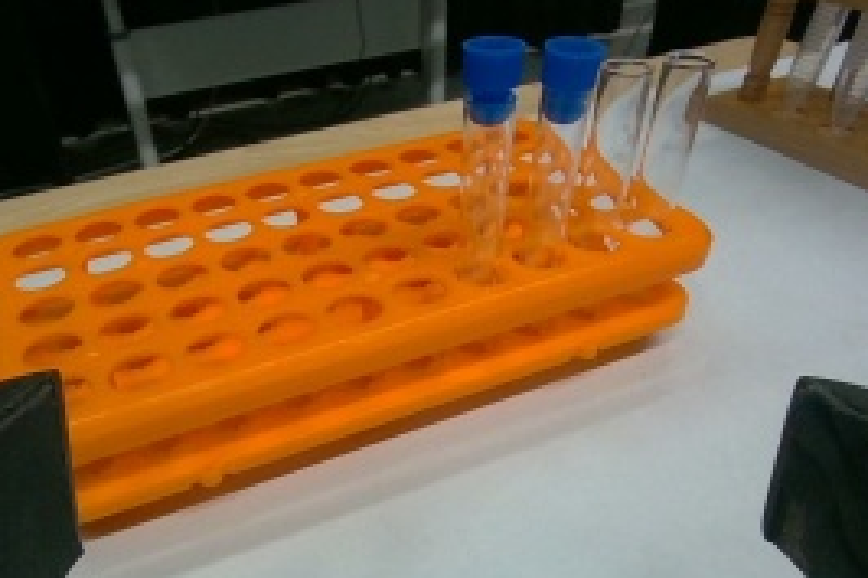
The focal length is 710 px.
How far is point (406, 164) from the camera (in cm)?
29.9
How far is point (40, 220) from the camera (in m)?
0.42
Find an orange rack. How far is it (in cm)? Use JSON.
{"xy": [252, 315], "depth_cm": 22.3}
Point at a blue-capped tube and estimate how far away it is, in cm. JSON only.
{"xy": [575, 53], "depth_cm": 19.4}
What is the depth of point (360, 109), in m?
2.10
